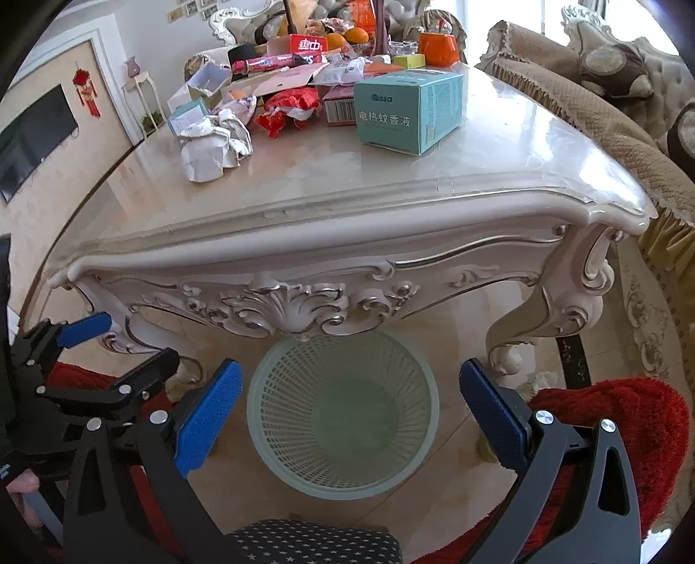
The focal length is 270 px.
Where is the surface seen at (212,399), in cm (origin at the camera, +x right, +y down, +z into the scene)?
(-5.0, 4.0, 7.9)

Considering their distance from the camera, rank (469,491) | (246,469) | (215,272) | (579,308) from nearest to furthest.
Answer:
1. (215,272)
2. (579,308)
3. (469,491)
4. (246,469)

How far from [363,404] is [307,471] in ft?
0.67

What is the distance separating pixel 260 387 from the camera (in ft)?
1.12

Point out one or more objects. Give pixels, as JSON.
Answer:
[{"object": "wall-mounted black screen", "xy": [32, 139]}]

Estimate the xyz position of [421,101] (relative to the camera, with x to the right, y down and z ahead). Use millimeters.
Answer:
(40, -105, 121)

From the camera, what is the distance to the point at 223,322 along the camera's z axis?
0.30 metres

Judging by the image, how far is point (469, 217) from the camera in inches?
5.64

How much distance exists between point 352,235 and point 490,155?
11.8cm

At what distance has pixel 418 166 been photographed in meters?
0.15

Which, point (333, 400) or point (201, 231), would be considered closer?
point (201, 231)

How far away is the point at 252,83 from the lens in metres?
0.26

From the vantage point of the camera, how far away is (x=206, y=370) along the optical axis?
0.59 meters

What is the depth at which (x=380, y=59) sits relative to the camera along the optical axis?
0.31 meters

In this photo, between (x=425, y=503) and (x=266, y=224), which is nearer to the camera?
(x=266, y=224)

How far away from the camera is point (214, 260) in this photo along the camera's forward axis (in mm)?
155

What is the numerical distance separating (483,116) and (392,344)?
12.18 inches

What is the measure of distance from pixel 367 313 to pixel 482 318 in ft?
1.41
